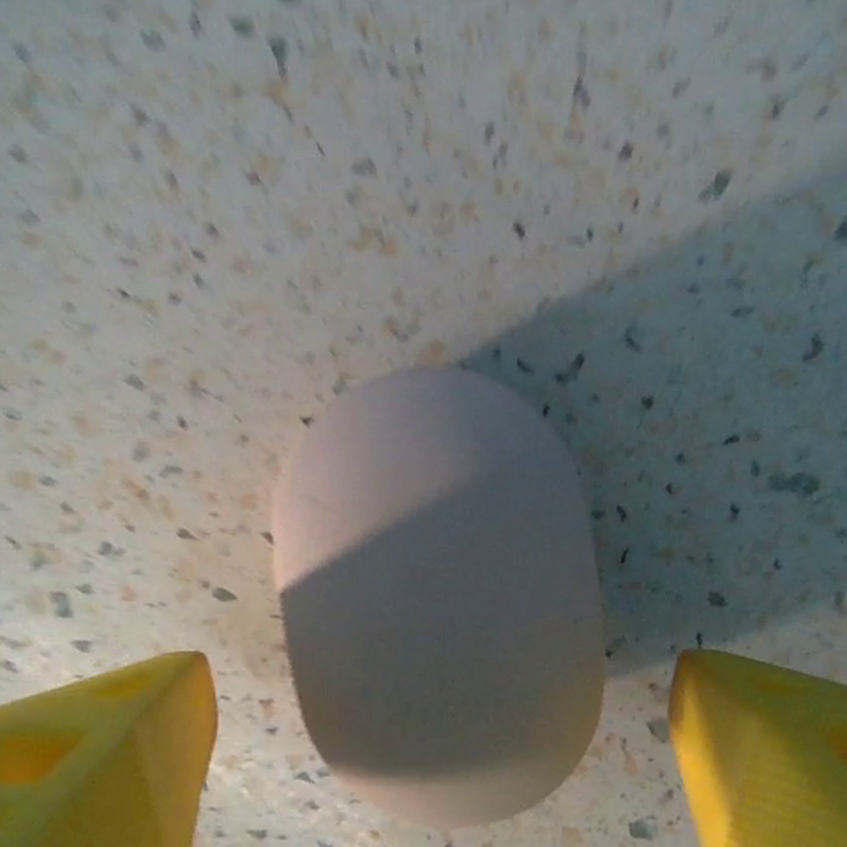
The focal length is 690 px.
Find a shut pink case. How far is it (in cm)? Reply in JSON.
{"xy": [436, 592], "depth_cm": 8.5}
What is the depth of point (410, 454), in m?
0.08
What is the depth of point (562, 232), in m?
0.10
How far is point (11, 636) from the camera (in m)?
0.12
